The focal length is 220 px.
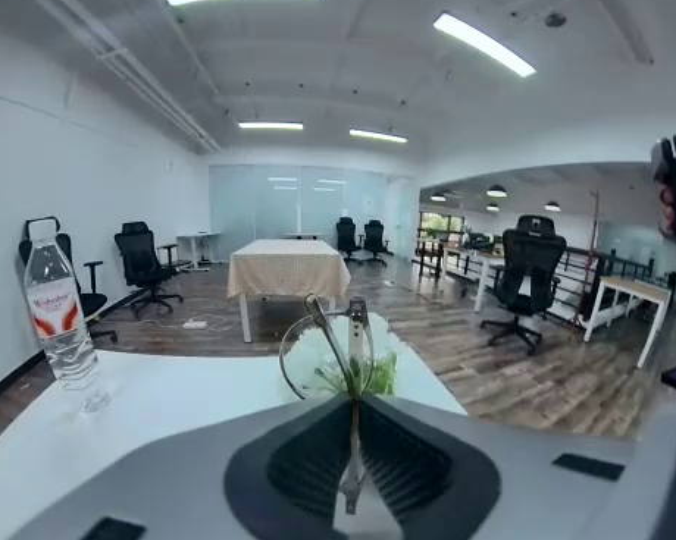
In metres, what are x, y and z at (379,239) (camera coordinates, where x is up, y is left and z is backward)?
(0.755, -1.032, -5.403)

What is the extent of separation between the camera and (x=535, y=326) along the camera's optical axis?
1987mm

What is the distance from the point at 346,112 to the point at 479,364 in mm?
5328

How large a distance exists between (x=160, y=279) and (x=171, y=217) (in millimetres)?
1905

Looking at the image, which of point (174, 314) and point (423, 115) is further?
point (423, 115)

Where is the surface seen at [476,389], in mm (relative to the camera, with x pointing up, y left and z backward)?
(-784, -910, -1181)

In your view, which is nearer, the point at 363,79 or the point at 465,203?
the point at 363,79

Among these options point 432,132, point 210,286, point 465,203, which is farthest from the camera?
point 465,203

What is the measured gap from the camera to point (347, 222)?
17.588ft

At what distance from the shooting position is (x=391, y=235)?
19.636ft

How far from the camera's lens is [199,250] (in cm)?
433.5

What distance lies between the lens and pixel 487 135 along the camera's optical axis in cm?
321.5

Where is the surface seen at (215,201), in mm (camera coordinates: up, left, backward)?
(1617, 2866, -4773)

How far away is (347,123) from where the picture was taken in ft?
16.072

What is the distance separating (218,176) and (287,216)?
6.177 feet

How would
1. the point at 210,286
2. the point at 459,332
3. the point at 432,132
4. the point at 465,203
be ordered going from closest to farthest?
the point at 459,332 → the point at 210,286 → the point at 432,132 → the point at 465,203

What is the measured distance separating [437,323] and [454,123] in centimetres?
437.8

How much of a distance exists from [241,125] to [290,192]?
1833 millimetres

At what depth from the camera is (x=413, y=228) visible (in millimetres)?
5712

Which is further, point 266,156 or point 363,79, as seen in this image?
point 266,156

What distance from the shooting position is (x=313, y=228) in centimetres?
536.5

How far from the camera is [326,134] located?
4890mm

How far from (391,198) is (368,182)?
2.691ft
